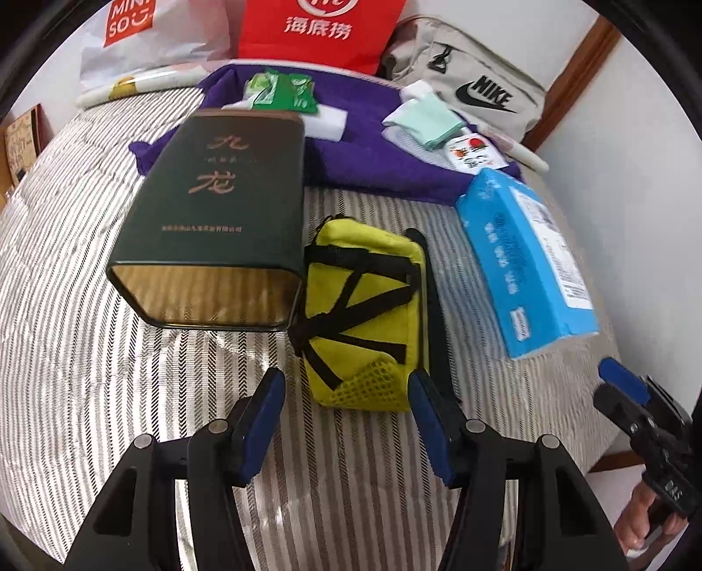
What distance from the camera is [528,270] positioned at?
156 mm

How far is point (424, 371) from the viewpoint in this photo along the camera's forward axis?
0.348 feet

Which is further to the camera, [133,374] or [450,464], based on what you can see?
[133,374]

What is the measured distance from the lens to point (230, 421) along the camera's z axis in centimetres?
7.9

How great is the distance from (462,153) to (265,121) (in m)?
0.241

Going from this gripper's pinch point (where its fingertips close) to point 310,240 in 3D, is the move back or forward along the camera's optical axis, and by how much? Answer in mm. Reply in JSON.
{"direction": "forward", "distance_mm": 40}

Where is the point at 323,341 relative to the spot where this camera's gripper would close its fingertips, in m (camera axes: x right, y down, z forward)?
(-0.010, -0.018, -0.009)

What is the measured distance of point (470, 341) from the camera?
0.174m

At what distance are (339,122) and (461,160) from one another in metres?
0.158

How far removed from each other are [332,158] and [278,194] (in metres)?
0.097

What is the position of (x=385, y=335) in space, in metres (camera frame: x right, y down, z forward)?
(0.020, 0.016, 0.138)

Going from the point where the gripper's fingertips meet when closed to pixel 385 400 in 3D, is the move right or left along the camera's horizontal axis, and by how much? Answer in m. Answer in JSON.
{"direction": "right", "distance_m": 0.018}

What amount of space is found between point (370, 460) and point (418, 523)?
0.179ft

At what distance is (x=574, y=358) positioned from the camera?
21.3 centimetres

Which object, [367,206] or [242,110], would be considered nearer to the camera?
[242,110]

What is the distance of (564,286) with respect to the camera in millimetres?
147

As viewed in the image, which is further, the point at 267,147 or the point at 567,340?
the point at 567,340

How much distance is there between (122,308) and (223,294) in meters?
0.083

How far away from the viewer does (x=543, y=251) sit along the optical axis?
156 mm

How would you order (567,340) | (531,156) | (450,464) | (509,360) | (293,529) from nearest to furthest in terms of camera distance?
(450,464) < (293,529) < (567,340) < (509,360) < (531,156)

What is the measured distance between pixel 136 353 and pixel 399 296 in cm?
15.0

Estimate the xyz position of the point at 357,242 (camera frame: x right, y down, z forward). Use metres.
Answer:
(0.006, -0.035, 0.148)

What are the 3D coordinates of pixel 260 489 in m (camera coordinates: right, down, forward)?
(-0.042, 0.089, 0.103)

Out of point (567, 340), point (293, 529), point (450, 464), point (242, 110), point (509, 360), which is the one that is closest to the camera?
point (450, 464)

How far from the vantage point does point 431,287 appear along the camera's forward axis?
0.603 ft

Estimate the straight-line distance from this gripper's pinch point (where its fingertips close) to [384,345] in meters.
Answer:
0.025

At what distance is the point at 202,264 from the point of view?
0.078 metres
